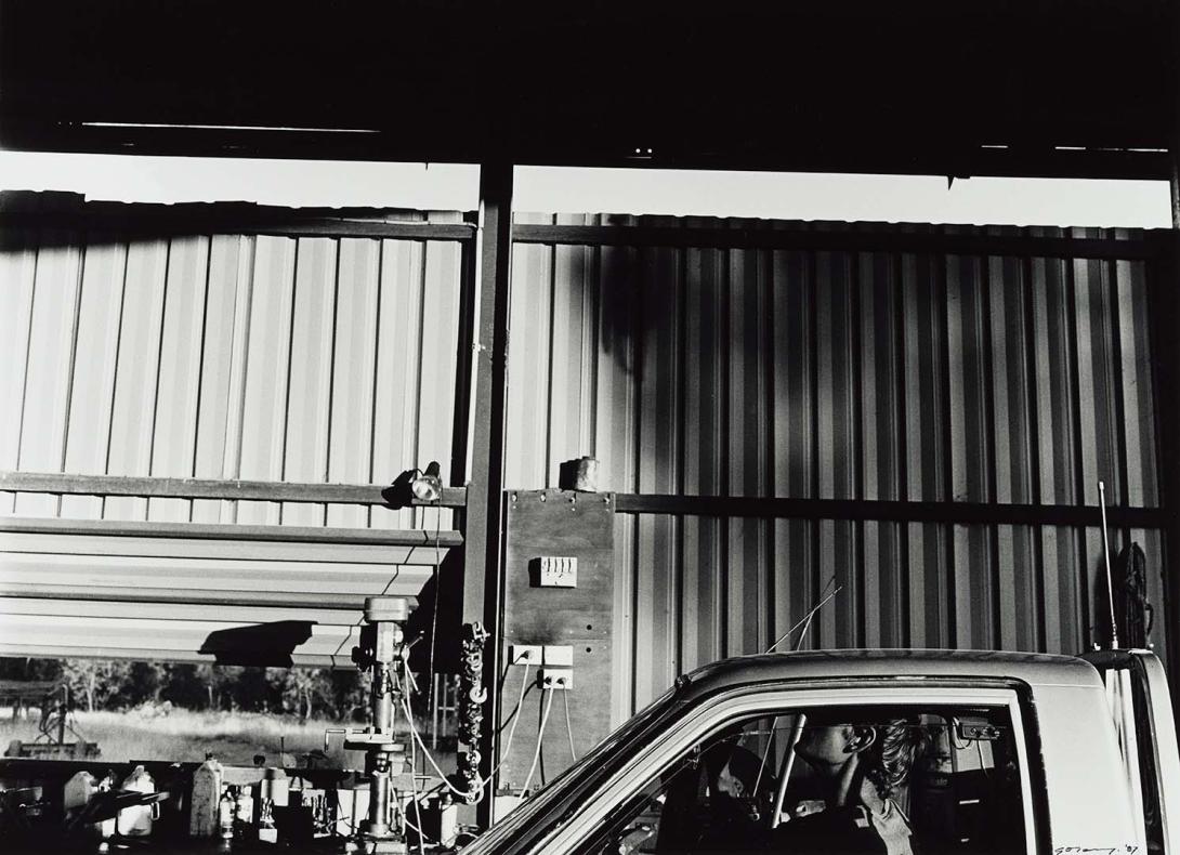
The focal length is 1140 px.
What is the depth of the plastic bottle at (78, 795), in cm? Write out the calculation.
Edges: (63, 807), (94, 776)
True size ≈ 28.6 cm
Size in pixels = √((94 - 63)² + (807 - 776)²) = 44 px
Distance from the camera = focal length · true size / size in pixels = 1140 · 28.6 / 44 = 741.0 cm
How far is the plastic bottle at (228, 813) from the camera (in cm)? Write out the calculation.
Edges: (230, 785), (224, 841)
True size ≈ 34.7 cm
Size in pixels = √((230 - 224)² + (841 - 785)²) = 56 px
Distance from the camera = focal length · true size / size in pixels = 1140 · 34.7 / 56 = 706.4 cm
